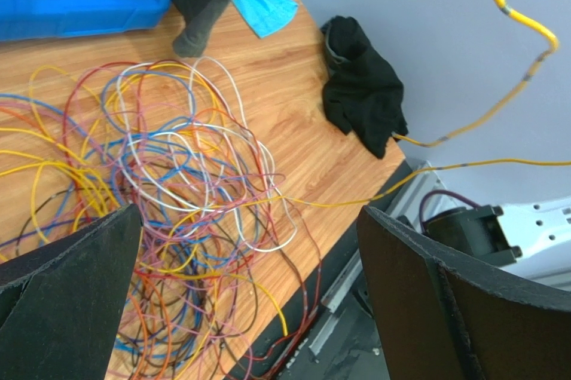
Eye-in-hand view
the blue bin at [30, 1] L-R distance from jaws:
166 mm left
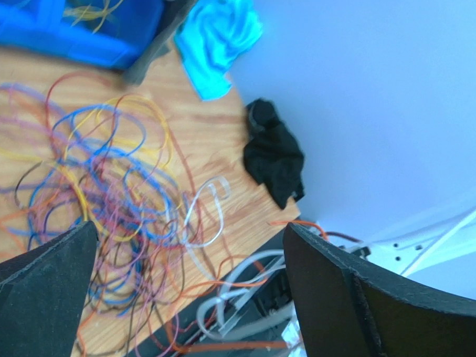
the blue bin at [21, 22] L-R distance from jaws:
165 mm left
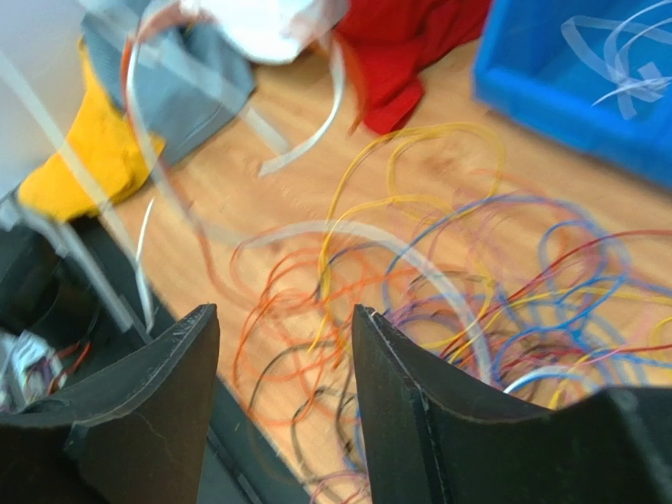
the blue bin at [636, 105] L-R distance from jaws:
286 mm right
